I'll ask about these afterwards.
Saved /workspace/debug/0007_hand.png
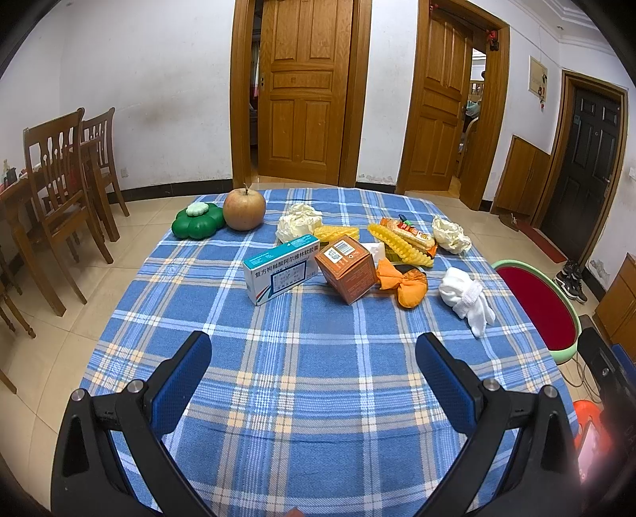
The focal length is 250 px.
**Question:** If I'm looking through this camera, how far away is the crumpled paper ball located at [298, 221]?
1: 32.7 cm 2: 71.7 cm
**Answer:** 1

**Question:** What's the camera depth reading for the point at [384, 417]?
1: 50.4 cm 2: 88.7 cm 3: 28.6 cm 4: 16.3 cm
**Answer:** 4

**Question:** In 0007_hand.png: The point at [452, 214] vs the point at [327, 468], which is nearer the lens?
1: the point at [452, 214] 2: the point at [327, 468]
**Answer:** 2

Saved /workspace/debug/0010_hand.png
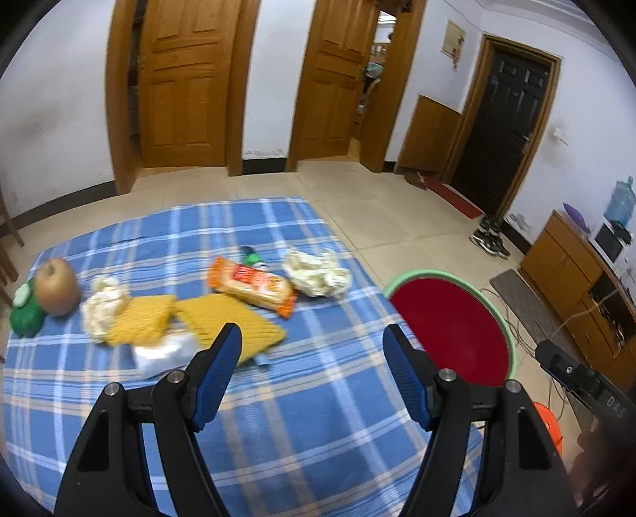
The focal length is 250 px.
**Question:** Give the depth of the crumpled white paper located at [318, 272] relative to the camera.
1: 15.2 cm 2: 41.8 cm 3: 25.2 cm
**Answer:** 3

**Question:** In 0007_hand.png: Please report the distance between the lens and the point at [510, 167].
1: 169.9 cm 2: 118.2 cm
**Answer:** 1

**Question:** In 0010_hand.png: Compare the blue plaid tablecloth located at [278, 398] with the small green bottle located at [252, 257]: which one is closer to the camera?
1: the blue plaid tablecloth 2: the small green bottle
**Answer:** 1

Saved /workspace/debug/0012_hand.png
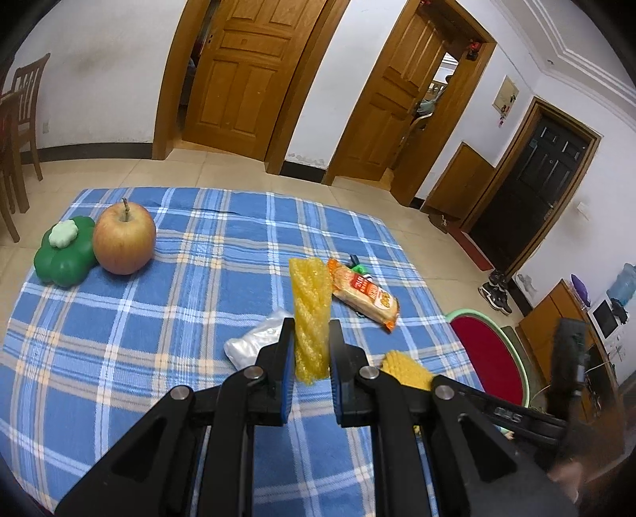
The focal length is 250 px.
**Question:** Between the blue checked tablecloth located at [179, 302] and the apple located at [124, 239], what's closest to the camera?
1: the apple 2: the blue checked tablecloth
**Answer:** 1

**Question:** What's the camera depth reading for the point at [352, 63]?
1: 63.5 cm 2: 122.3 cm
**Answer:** 2

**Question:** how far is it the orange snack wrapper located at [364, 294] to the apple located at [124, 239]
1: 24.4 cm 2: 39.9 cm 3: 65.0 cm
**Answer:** 1

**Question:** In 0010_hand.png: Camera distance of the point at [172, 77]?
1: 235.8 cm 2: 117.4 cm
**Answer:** 2

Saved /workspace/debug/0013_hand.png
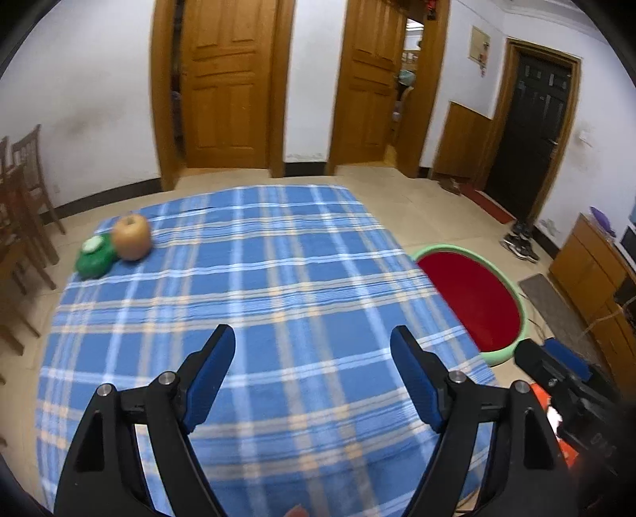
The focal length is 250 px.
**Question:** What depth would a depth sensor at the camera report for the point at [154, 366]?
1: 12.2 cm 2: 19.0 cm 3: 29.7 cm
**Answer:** 2

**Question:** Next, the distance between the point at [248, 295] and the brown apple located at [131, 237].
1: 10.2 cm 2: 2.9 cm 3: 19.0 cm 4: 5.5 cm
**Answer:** 3

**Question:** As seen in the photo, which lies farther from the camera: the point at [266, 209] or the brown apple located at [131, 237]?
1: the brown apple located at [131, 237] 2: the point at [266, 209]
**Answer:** 2

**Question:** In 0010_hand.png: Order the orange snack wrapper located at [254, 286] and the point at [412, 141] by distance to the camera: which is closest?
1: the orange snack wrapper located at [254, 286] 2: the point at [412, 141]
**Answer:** 1

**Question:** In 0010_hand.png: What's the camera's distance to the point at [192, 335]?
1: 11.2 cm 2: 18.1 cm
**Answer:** 2

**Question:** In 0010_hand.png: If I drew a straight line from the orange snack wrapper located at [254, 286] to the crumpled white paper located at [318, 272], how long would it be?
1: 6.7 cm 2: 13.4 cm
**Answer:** 1

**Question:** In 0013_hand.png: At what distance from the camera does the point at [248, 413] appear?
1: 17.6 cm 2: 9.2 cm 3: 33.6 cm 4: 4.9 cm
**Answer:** 1

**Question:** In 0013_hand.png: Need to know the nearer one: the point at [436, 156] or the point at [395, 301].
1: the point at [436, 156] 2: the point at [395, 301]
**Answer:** 2

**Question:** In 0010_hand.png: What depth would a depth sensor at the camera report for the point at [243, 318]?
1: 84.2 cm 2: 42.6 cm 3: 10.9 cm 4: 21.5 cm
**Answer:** 4

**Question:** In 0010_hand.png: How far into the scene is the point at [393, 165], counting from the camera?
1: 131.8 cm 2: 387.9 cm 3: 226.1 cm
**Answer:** 3

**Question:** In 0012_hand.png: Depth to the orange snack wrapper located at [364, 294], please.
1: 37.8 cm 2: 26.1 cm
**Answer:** 2

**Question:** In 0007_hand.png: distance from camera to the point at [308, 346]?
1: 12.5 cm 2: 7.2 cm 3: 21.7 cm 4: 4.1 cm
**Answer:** 3

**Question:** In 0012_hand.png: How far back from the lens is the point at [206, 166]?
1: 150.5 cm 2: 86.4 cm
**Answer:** 1

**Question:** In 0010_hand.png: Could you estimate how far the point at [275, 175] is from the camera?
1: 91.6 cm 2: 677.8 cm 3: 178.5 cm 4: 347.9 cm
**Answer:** 3

